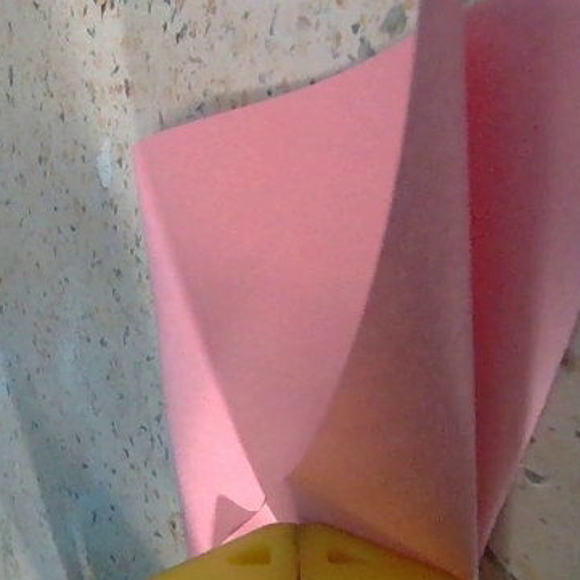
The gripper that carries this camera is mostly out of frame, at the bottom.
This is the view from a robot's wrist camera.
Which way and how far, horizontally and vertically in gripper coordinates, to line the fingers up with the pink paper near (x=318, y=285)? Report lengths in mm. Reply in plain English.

In gripper coordinates, pointing the fingers straight at the pink paper near (x=318, y=285) calls for a shift of 2 millimeters to the right and 38 millimeters up.

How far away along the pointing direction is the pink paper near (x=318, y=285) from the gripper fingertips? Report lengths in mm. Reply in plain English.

The pink paper near (x=318, y=285) lies ahead of the gripper tips, along the gripper axis, by 14 millimeters.

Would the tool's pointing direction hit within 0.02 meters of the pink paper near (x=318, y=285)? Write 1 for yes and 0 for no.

0

